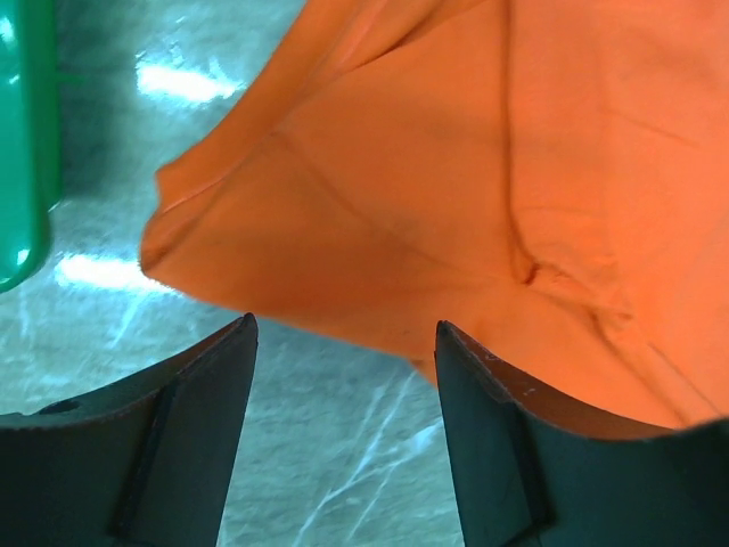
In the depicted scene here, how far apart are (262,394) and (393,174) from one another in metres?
0.12

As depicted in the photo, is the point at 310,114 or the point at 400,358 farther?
the point at 400,358

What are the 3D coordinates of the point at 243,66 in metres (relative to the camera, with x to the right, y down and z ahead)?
(-0.047, -0.083, 0.175)

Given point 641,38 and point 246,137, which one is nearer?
point 246,137

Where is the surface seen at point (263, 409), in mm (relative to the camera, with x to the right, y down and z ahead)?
(-51, 68, 227)

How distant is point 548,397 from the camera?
0.278 ft

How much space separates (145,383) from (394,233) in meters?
0.14

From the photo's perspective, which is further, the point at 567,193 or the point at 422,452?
the point at 422,452

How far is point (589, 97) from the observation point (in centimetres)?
21.4

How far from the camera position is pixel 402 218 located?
208mm

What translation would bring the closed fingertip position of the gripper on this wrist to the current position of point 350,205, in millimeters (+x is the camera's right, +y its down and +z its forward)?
(0, -49, 47)

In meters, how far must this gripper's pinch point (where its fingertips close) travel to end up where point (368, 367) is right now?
0.09

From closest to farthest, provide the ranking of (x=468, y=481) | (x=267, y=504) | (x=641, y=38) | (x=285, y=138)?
(x=468, y=481)
(x=285, y=138)
(x=641, y=38)
(x=267, y=504)

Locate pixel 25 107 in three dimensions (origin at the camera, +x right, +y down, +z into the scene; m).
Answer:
(-0.086, -0.043, 0.112)

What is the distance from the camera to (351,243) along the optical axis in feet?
0.66

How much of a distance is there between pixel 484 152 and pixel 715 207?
0.15 meters

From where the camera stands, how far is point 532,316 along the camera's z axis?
0.23 metres

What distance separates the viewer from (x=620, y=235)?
24.5 cm

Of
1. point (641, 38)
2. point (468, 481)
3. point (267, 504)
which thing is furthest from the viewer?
point (267, 504)

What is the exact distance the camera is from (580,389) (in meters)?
0.27

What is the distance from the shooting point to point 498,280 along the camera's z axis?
0.756 feet

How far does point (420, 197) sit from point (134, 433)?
16.3cm

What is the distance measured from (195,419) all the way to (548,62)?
207mm

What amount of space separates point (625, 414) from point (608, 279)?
10.9 cm

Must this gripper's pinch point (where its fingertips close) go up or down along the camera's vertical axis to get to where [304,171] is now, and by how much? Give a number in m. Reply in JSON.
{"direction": "up", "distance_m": 0.060}

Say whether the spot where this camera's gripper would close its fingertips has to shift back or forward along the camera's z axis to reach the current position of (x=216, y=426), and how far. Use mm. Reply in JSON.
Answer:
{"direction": "back", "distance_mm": 39}

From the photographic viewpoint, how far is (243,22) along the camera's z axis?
17.0cm
